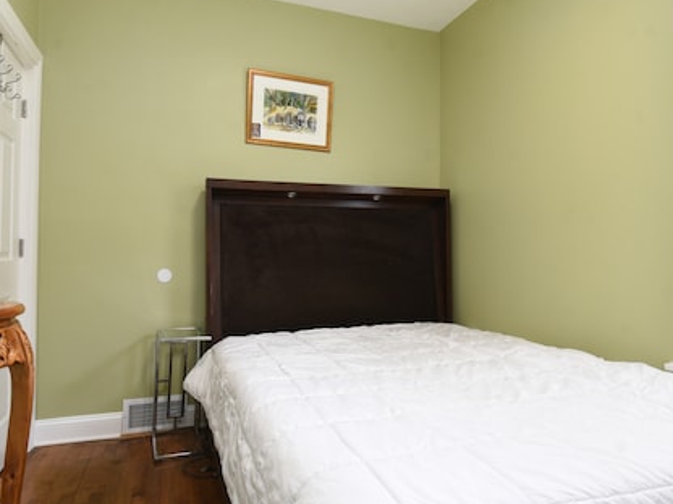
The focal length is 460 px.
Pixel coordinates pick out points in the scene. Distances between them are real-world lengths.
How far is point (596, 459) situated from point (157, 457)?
209 centimetres

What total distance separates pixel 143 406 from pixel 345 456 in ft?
6.86

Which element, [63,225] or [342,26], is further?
[342,26]

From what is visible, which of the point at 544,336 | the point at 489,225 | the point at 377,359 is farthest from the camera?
the point at 489,225

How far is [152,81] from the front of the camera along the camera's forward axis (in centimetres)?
275

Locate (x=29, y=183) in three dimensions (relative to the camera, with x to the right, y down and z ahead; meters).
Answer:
(-1.61, -0.36, 2.46)

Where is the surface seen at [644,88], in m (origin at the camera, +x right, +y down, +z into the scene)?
(1.28, -0.68, 1.86)

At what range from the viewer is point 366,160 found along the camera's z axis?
318cm

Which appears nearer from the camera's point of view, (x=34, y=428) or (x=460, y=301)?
(x=34, y=428)

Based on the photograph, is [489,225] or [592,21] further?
[489,225]

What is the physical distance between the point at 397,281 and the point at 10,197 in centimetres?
217

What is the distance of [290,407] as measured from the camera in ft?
4.30

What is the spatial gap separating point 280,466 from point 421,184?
2603 millimetres

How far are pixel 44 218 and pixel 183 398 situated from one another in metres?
1.27

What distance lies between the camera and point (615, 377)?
159 cm

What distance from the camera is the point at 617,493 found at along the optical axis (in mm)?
872

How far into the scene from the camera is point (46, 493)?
205 centimetres

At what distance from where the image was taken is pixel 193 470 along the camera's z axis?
89.2 inches

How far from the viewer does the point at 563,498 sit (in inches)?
33.1

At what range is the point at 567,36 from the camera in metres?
2.24

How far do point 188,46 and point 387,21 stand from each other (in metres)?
1.39

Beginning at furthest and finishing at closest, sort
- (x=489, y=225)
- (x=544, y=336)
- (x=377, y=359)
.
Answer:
(x=489, y=225)
(x=544, y=336)
(x=377, y=359)

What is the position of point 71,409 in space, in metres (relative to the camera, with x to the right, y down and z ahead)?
(-1.47, 0.88, 2.61)
